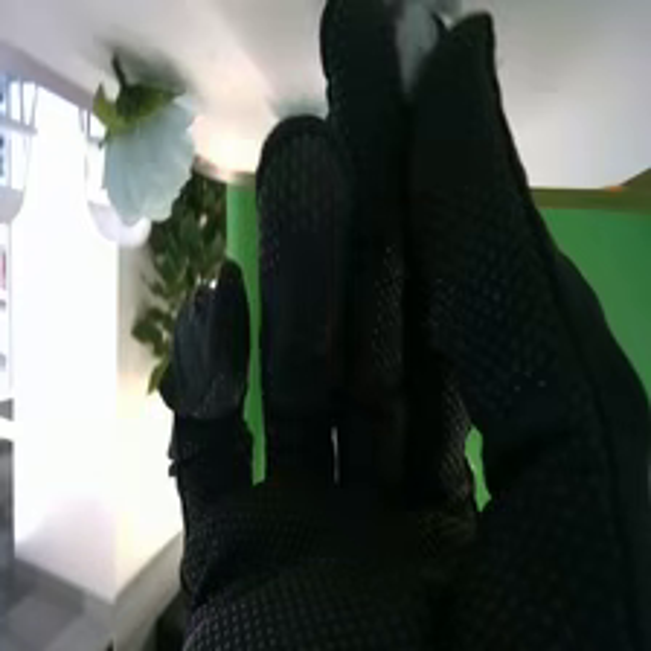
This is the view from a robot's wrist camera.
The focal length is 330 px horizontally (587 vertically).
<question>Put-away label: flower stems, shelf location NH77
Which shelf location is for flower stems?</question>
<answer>Shelf location NH77</answer>
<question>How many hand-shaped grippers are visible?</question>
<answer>There is one hand-shaped gripper.</answer>
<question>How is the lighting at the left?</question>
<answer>It is very bright and washed out at the left.</answer>
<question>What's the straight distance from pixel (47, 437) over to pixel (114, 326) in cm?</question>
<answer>77 centimeters</answer>
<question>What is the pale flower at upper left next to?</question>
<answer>It is next to a cluster of green leaves.</answer>
